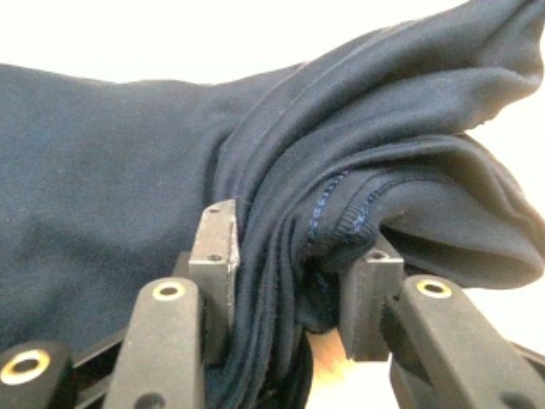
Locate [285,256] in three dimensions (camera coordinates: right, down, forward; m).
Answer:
(0.003, 0.011, 0.080)

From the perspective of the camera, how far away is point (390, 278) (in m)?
0.072

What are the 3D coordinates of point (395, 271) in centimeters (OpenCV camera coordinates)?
(2.3, 1.3, 7.2)

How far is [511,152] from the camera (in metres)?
0.258

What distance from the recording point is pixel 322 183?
0.082m

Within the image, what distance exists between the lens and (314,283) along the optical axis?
0.283 feet

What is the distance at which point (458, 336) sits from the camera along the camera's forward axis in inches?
2.21

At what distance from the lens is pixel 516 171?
24.8cm

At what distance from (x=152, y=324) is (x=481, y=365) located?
0.047 meters

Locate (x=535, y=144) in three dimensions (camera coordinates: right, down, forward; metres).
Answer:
(0.179, -0.041, 0.264)

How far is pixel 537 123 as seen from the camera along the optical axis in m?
0.277

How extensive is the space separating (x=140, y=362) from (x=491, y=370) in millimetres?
47

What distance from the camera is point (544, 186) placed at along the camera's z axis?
0.242m

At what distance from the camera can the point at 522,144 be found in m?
0.263

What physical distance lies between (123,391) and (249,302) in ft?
0.118
